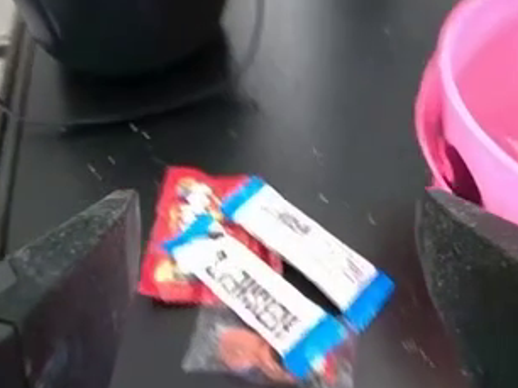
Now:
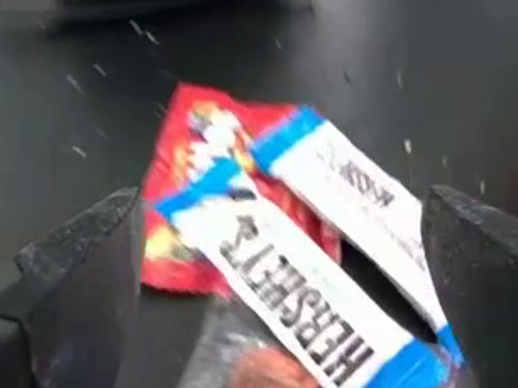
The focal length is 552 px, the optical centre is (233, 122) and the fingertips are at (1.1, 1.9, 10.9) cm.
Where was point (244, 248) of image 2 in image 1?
[220, 268]
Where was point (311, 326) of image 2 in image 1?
[263, 309]
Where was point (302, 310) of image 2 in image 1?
[257, 301]
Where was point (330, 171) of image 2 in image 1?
[272, 217]
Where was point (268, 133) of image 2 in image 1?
[230, 194]
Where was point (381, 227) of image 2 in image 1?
[305, 250]
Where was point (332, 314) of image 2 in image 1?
[276, 302]
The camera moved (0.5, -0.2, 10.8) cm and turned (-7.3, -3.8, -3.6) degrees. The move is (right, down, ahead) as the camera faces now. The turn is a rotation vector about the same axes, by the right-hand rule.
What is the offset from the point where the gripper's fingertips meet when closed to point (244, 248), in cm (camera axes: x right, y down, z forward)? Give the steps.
In image 1: (220, 268)
Lens distortion: small
With the camera's turn undone = (220, 268) rotated by (7.3, 3.8, 3.6) degrees = (250, 195)
Parallax in y = 195 - 248 = -53 px
Pixels from centre = 195 - 122 = 73 px
Depth = (focal length * move down - pixels from centre * move ahead) / parallax = (552 * (-0.2) - 73 * 10.8) / (-53) = (-110.4 - 788.4) / (-53) = -898.8 / (-53) = 17.0 cm
Right of the camera = (x - centre x) * depth / focal length = (244 - 233) * 17.0 / 552 = 0.3 cm
Down from the camera = (y - centre y) * depth / focal length = (248 - 122) * 17.0 / 552 = 3.9 cm
Offset = (right, down, depth) - fingertips = (0.3, 3.9, 17.0) - (1.1, 1.9, 10.9) = (-0.8, 2.0, 6.1) cm
Between the fingers? no
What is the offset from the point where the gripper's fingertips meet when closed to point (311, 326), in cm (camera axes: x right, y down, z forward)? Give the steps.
In image 1: (263, 309)
Lens distortion: small
With the camera's turn undone = (263, 309) rotated by (7.3, 3.8, 3.6) degrees = (289, 237)
Parallax in y = 237 - 326 = -89 px
Pixels from centre = 237 - 122 = 115 px
Depth = (focal length * move down - pixels from centre * move ahead) / parallax = (552 * (-0.2) - 115 * 10.8) / (-89) = (-110.4 - 1242) / (-89) = -1352.4 / (-89) = 15.2 cm
Right of the camera = (x - centre x) * depth / focal length = (311 - 233) * 15.2 / 552 = 2.1 cm
Down from the camera = (y - centre y) * depth / focal length = (326 - 122) * 15.2 / 552 = 5.6 cm
Offset = (right, down, depth) - fingertips = (2.1, 5.6, 15.2) - (1.1, 1.9, 10.9) = (1.0, 3.7, 4.3) cm
Between the fingers? no
